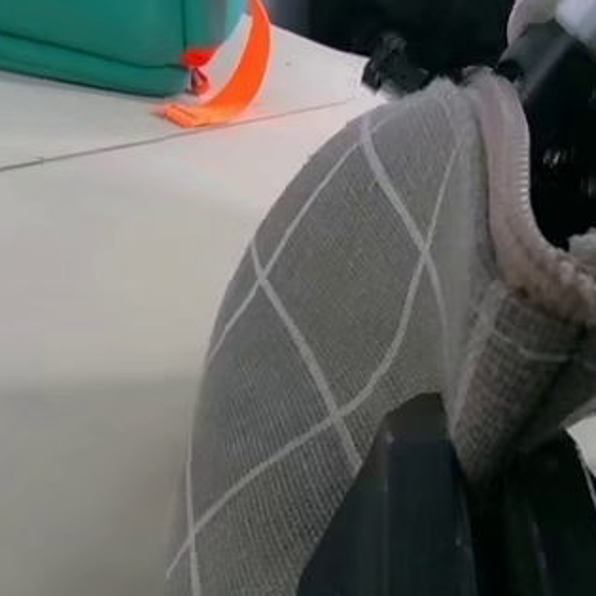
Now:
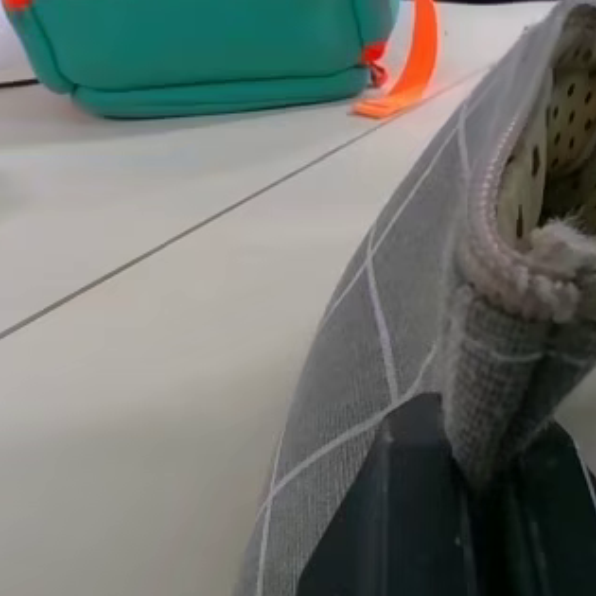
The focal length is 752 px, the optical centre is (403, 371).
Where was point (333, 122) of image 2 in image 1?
[131, 116]
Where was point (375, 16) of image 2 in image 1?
[205, 20]
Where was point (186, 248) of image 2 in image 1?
out of view
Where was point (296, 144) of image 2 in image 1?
[79, 127]
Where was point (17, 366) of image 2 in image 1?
out of view
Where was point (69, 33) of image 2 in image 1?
out of view
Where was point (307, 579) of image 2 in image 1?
on the gripper
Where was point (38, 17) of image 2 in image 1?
out of view
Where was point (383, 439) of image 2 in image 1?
on the gripper
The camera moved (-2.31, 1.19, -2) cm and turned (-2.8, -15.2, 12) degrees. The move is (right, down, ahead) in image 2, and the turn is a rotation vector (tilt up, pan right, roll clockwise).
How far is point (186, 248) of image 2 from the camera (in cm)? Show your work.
Match in image 1: out of view, so can't triangulate
Depth by eye ~ 31.0 cm
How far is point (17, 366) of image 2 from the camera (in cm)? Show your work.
Match in image 1: out of view, so can't triangulate
Depth by eye ~ 24.6 cm
